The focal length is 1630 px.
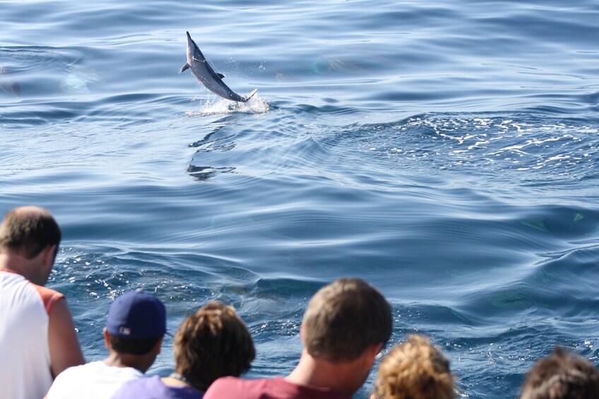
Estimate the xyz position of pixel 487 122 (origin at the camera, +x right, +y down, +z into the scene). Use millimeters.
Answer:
(2950, -1206, 25484)

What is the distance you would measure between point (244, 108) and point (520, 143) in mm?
6133

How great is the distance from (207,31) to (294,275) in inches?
1063

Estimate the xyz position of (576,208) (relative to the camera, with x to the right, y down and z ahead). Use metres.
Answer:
(3.22, 0.11, 18.89)

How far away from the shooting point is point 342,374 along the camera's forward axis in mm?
6676

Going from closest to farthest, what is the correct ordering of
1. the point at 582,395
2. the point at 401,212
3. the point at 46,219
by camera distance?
the point at 582,395
the point at 46,219
the point at 401,212

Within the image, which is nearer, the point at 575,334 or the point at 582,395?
the point at 582,395

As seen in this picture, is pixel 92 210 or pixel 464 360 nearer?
pixel 464 360

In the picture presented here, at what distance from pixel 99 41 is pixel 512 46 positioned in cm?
1029

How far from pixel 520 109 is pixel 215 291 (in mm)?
13202

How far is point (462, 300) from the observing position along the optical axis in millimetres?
14633

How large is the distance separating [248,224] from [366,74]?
16.9 m

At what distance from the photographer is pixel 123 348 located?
300 inches

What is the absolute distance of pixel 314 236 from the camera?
57.5 feet

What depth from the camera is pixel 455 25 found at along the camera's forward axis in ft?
138

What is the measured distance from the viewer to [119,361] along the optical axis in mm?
7629

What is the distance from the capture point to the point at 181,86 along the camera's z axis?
3312 centimetres

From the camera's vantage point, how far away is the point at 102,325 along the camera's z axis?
13359 mm

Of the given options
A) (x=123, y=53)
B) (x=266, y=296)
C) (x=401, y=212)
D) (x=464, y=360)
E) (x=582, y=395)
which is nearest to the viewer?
(x=582, y=395)

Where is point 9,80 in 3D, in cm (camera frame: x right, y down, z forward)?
(-597, -244, 3347)

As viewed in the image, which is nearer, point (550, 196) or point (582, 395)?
point (582, 395)

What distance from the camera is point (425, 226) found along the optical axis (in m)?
18.0

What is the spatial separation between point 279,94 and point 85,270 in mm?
15631
